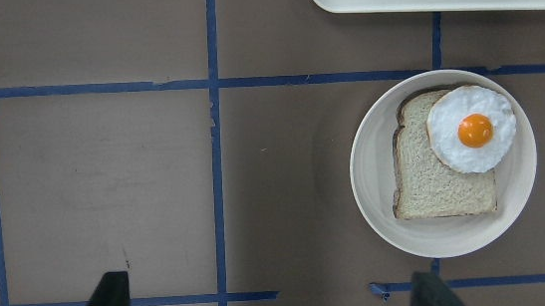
if the hand moves 0.2 m straight ahead, does it still fall short of the plate located at column 439, row 237
yes

How far from the camera would you say the bread is? Round it.
Depth: 0.49 m.

Which way, and how far, should the hand shift sideways to be centered on the bread? Round it.
Probably 0.20 m to the right.

State whether the plate located at column 439, row 237 appears left or right of the gripper.
Looks like right.

